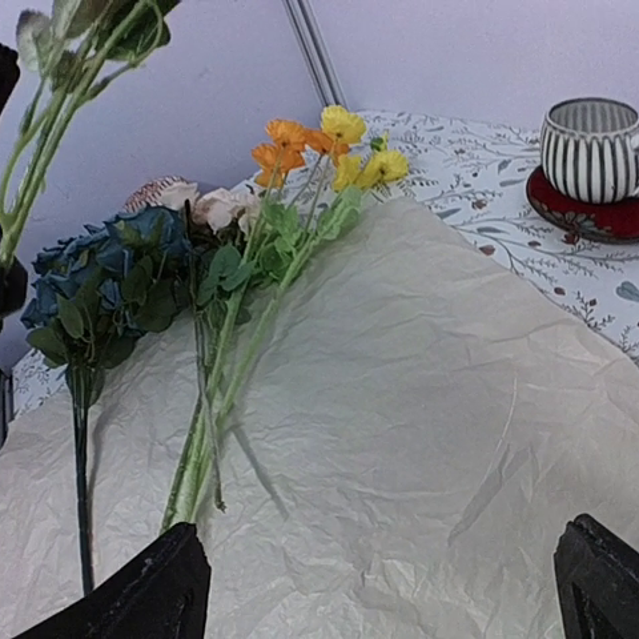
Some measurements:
To push the mug away from the gripper, which side of it should your hand go on, right or left, as seen from the camera? -> left
To centre the mug by trimming the frame, which side should I trim, right or left? -> left
